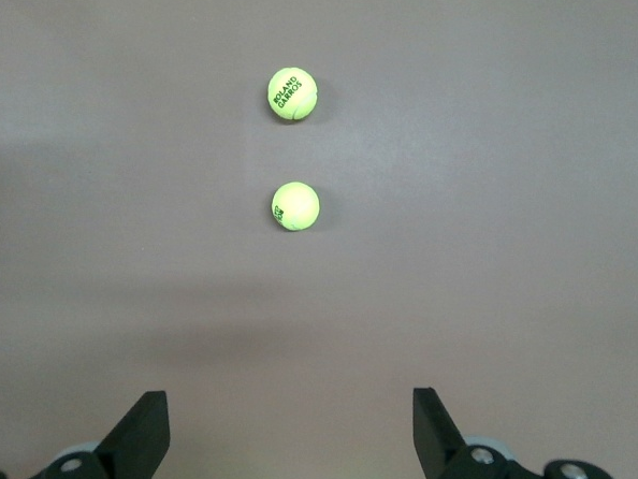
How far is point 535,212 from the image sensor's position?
2.095ft

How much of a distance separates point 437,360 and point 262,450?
0.313 meters

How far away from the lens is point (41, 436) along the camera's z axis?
0.638 m

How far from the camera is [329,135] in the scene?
2.034ft

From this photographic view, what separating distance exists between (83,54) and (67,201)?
0.703 ft

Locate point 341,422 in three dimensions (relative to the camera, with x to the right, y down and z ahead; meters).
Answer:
(0.035, 0.291, 0.654)

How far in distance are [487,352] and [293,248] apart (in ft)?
1.140

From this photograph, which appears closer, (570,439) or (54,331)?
(54,331)

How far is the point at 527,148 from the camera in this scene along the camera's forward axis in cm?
63.1

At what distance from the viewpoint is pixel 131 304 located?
0.628 meters

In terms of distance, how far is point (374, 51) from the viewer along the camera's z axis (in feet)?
2.009

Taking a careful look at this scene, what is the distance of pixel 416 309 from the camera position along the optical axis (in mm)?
644

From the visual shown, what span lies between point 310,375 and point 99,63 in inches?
22.05

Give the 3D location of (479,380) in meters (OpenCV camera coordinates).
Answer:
(0.256, 0.225, 0.657)

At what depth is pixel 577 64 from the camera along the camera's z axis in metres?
0.623

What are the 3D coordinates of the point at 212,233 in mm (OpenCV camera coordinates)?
(-161, -9, 624)

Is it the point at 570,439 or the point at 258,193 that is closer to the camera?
the point at 258,193

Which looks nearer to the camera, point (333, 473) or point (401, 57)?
point (401, 57)

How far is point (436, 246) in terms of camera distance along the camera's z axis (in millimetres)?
637

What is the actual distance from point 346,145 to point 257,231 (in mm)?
185

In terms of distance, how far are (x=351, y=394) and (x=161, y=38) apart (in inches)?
23.90
